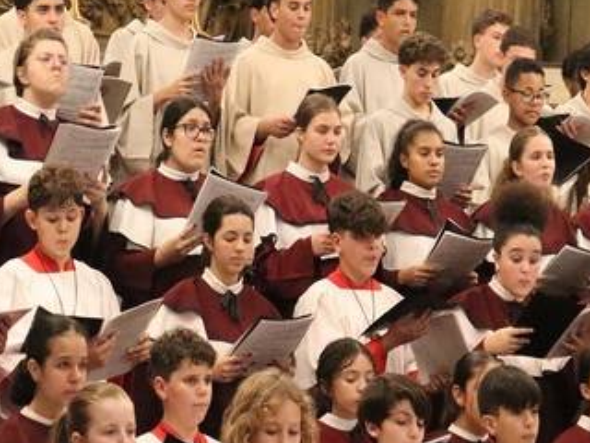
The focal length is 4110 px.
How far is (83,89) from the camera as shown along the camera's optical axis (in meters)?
16.9

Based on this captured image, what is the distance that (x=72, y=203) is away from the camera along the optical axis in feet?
48.0

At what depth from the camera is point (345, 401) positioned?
13.6m

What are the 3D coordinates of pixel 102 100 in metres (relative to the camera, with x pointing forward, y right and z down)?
(17.76, -0.83, -0.52)

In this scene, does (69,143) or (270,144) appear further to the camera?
(270,144)

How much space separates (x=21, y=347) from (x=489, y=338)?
2.14 meters

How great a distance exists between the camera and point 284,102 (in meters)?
19.3

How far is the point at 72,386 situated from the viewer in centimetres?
1252

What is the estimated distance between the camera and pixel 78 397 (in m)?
11.6

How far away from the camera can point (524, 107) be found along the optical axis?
19267 mm

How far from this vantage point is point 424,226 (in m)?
17.2

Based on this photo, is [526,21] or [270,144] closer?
[270,144]

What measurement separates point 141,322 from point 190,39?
618 cm

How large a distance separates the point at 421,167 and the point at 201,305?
2.28m

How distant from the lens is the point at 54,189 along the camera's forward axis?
14544 millimetres

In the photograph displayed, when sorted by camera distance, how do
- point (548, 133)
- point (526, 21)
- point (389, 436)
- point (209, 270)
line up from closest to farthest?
point (389, 436), point (209, 270), point (548, 133), point (526, 21)

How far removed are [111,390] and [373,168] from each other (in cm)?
689

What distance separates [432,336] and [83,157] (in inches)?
59.6

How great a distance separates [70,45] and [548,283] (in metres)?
3.73

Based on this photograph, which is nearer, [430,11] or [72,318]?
[72,318]

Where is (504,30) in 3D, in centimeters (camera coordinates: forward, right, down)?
(2077, 106, -96)

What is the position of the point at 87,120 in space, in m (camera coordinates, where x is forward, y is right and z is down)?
(16.73, -0.84, -0.41)

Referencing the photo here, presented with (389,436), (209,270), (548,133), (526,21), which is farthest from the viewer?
(526,21)
